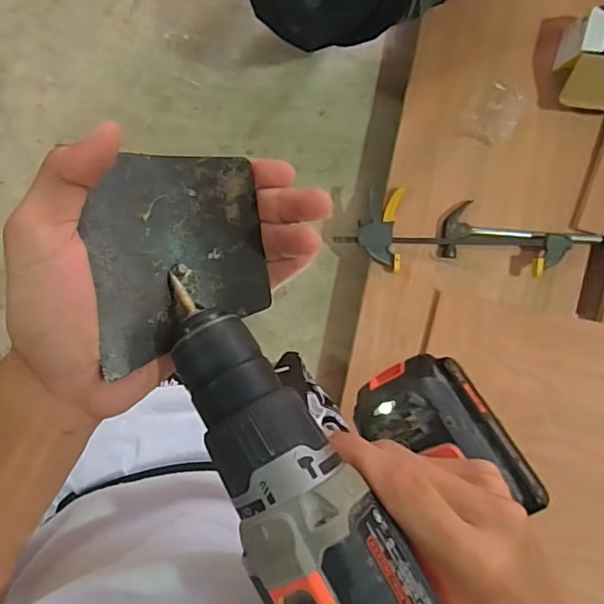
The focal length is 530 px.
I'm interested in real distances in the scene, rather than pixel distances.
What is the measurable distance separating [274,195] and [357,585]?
0.548 feet

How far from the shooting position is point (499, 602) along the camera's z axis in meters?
0.242

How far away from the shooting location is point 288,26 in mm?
1009

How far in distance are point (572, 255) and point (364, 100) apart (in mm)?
580

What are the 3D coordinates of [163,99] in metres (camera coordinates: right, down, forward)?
(-0.366, -0.528, 1.326)

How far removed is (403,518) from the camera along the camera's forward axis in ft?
0.760

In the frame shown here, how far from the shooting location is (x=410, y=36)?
1334 mm

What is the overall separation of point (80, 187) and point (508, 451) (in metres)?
0.301

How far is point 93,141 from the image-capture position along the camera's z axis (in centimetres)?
20.6

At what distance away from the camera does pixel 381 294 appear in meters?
1.269

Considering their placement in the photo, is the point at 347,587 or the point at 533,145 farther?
the point at 533,145

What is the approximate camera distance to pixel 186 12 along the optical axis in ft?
4.327

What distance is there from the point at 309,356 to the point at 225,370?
112.3 cm

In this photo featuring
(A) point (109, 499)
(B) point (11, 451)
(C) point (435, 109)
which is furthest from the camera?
(C) point (435, 109)

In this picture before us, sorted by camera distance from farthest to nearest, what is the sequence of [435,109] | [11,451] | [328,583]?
[435,109] > [11,451] > [328,583]

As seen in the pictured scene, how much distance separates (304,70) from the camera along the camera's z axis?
1352mm

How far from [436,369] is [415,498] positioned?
0.158 m

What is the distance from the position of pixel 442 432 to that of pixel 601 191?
1163 mm

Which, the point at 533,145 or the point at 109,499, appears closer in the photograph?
the point at 109,499

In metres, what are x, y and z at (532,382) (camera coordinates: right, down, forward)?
(0.444, 0.162, 1.212)

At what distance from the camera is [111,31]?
129.6 cm

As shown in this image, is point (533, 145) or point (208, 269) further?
point (533, 145)

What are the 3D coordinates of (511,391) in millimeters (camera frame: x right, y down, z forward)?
(406, 181, 1212)
